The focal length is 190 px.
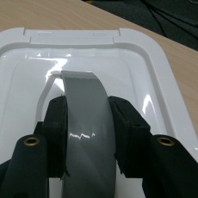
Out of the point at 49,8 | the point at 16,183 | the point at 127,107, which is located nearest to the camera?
the point at 16,183

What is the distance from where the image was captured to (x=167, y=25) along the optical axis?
153.0 cm

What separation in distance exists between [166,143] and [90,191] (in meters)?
0.039

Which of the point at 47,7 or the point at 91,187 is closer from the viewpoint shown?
the point at 91,187

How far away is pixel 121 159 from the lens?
0.084 meters

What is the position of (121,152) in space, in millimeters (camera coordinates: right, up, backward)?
(10, -23, -84)

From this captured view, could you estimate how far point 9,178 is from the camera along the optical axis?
5.1 centimetres

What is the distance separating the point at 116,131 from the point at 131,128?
0.52 inches

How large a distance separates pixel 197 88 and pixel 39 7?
39.2 cm

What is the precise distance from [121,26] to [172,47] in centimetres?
11.7

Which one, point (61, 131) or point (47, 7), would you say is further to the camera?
point (47, 7)

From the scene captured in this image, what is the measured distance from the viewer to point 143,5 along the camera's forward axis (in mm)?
1660

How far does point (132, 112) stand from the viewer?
9.1 cm

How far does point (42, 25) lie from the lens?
16.08 inches

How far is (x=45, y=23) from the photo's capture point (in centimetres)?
41.2

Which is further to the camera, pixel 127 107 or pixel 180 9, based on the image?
pixel 180 9

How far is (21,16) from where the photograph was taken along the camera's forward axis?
41.9 centimetres

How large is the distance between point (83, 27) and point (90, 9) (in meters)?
0.075

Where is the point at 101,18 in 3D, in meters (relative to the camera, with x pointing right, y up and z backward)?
(0.004, 0.189, -0.442)

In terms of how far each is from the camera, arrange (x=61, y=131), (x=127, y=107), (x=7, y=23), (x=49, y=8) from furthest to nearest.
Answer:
(x=49, y=8)
(x=7, y=23)
(x=127, y=107)
(x=61, y=131)

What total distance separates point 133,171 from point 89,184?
2.0 cm

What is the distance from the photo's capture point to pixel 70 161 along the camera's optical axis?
8.3 cm

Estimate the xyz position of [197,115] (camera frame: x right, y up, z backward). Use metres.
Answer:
(0.155, -0.027, -0.322)
